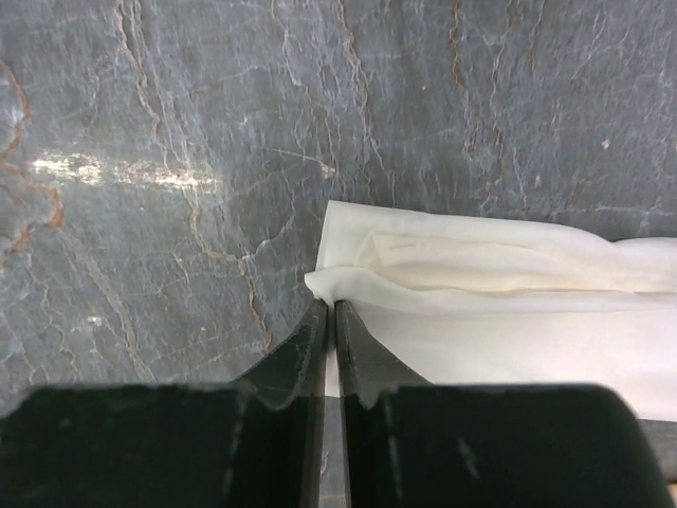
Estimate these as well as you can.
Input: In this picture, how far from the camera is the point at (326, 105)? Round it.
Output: 5 inches.
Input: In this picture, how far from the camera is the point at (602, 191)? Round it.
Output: 6 inches.
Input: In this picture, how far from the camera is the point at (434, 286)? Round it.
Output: 6 inches.
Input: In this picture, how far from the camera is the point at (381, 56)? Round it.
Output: 5 inches.
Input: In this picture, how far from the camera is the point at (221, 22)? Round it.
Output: 5 inches.
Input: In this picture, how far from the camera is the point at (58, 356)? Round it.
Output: 6 inches.
